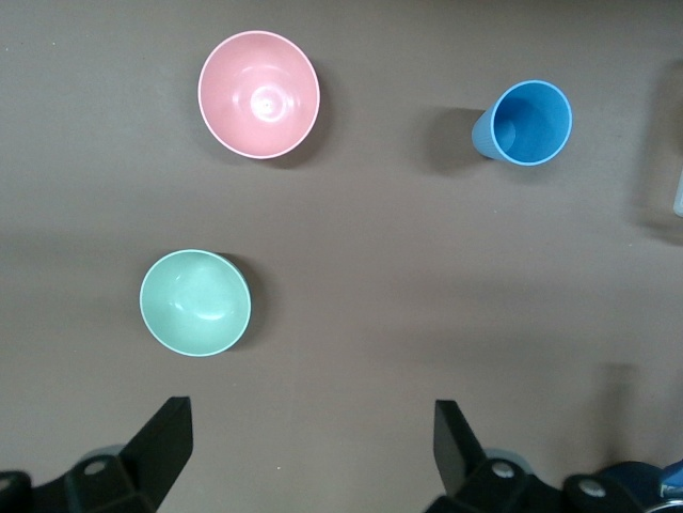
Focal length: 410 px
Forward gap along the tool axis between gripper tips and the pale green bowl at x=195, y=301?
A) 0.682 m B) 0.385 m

B

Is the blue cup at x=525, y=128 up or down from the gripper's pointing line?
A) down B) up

B

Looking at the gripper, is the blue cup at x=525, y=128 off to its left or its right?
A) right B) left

A

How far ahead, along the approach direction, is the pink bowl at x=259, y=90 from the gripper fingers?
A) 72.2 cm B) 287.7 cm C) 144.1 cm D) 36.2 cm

D

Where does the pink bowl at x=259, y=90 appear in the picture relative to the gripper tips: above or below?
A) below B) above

B

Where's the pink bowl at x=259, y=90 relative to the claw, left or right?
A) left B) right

A

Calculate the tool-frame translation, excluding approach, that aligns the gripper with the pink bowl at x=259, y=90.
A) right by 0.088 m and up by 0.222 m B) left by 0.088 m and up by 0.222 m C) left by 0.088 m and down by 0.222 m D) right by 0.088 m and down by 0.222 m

B

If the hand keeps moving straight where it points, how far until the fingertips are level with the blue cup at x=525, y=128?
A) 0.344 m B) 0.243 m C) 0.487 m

A

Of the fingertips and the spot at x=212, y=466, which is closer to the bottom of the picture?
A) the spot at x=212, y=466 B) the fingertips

A

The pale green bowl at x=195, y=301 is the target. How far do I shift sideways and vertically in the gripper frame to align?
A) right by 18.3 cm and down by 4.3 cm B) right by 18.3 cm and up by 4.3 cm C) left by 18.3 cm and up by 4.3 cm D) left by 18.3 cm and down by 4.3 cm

D

